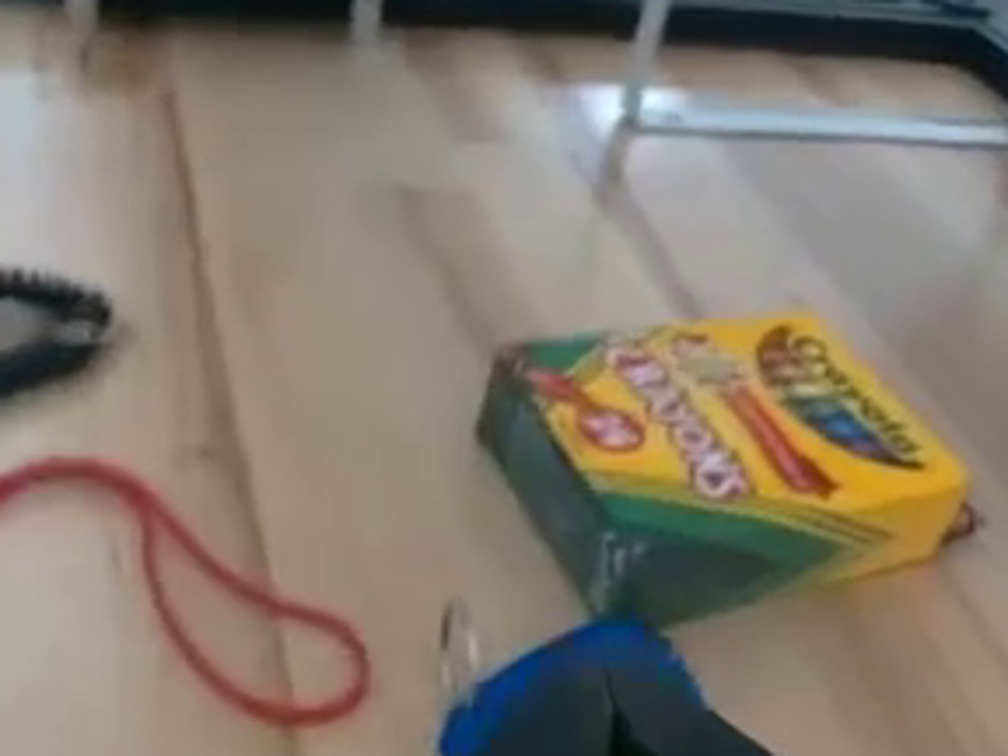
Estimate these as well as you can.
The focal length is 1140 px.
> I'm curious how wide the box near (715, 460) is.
Roughly 10.3 cm.
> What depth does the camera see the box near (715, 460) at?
Somewhere near 25.6 cm.
